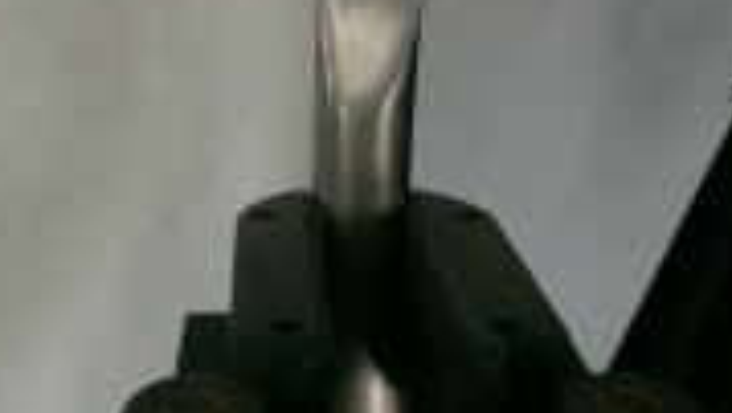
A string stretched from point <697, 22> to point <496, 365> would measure 0.116 metres.
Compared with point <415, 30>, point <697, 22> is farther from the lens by 0.081 metres.
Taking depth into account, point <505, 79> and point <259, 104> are 0.044 metres apart.
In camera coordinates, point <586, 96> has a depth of 0.164 metres.
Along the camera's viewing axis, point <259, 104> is 0.150 metres out.
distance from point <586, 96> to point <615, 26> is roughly 0.013 metres
